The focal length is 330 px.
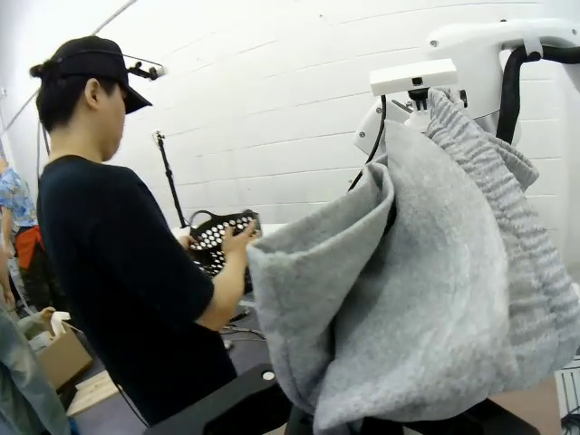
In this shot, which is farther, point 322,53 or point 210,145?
point 210,145

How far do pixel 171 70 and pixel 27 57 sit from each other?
2714 mm

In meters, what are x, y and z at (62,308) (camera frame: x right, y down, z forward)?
(-2.107, 0.803, 2.449)

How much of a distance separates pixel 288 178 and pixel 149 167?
1242 millimetres

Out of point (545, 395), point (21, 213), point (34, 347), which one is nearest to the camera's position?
point (545, 395)

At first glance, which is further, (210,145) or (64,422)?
(210,145)

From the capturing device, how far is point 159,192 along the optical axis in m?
2.524

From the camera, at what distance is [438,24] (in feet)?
4.274

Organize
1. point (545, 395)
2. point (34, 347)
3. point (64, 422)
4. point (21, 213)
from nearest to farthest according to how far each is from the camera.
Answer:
point (545, 395)
point (64, 422)
point (34, 347)
point (21, 213)

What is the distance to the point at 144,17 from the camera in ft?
6.374

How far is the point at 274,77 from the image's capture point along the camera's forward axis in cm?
178.0

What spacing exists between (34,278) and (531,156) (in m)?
3.792

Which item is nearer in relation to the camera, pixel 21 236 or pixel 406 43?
pixel 406 43

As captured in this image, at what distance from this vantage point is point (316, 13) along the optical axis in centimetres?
152.7

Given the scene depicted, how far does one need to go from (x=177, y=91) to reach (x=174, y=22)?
1.684 feet

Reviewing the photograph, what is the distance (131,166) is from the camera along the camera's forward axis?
2.556 meters

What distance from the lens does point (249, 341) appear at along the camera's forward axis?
2098 millimetres

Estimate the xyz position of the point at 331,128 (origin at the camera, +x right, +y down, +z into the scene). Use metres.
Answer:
(0.232, -0.521, 1.764)

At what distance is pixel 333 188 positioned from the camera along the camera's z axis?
1895 mm

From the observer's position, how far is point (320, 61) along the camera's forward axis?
1.636 metres

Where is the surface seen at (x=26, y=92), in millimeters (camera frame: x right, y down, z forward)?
(-3343, -1642, 2957)

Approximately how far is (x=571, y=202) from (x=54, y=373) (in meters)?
3.366

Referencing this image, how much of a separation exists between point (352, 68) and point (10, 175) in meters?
2.772
